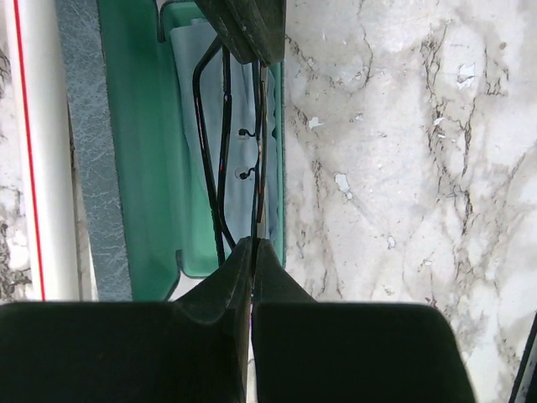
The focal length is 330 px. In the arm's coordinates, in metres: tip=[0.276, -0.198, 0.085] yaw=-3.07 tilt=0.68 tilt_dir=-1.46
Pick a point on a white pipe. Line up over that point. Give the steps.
White pipe: at (38, 73)
Going straight down, the gripper lands at: (263, 218)
Error right in the image ≈ -0.118 m
Error up in the image ≈ 0.083 m
Image right, in the arm's axes = (cos(yaw), sin(yaw)) = (cos(-3.07), sin(-3.07)) = (-0.997, -0.072)
Image up, in the arm's axes = (-sin(yaw), cos(yaw)) = (0.072, -0.997)
Move = error right × image right + error up × image up = -0.118 × (-0.997, -0.072) + 0.083 × (0.072, -0.997) = (0.124, -0.074) m
Target = tip + move = (0.276, -0.198) + (0.124, -0.074) = (0.400, -0.272) m
Length of the move = √(0.124² + (-0.074)²) = 0.144 m
Lined up already (within 0.02 m)? 0.144 ≥ 0.02, so no
